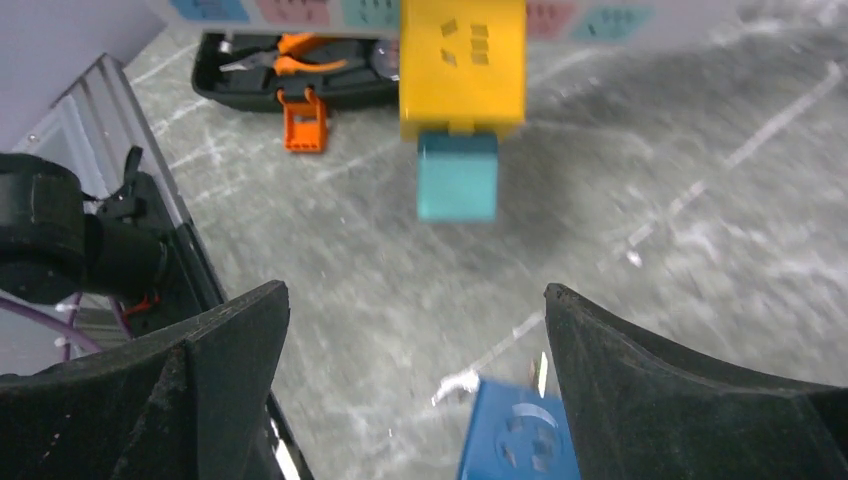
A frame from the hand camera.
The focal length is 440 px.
How far do I shift left or right to line up with the blue cube @ 515,440? Roughly is fine. Reply in plain English. Answer: About 45 mm to the right, I think.
Where along the depth axis is the blue cube @ 515,440, counting from the camera? Roughly is fine. Reply in plain English. Answer: Roughly 200 mm from the viewpoint.
